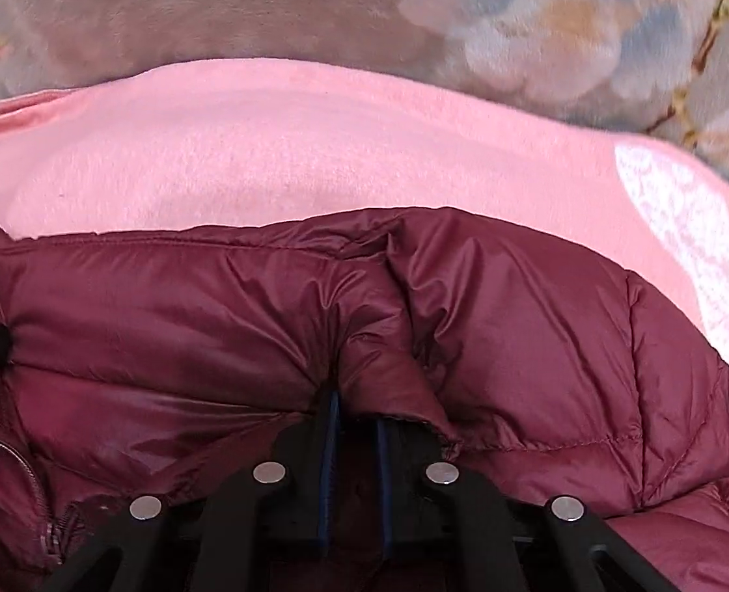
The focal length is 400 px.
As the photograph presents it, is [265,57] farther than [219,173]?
Yes

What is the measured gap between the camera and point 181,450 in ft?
0.334

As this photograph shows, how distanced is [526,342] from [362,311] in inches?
1.81

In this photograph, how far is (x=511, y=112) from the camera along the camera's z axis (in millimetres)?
227

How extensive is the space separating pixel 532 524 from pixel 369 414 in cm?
4.7

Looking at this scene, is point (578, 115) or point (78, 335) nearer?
point (78, 335)

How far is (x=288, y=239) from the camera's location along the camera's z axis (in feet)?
0.404

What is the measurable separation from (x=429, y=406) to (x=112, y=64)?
0.304 m

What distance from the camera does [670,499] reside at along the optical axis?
0.087 meters

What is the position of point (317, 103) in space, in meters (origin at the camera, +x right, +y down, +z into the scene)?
(-0.025, -0.103, 0.198)

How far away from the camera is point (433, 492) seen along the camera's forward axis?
0.237 ft

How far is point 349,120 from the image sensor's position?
190 millimetres

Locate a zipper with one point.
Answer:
(36, 485)

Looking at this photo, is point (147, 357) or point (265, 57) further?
point (265, 57)

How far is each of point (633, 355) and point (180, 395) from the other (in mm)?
138

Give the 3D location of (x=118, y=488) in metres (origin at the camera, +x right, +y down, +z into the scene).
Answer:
(-0.074, 0.058, 0.096)

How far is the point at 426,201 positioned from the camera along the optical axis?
161mm

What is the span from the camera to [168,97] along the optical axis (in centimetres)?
19.7
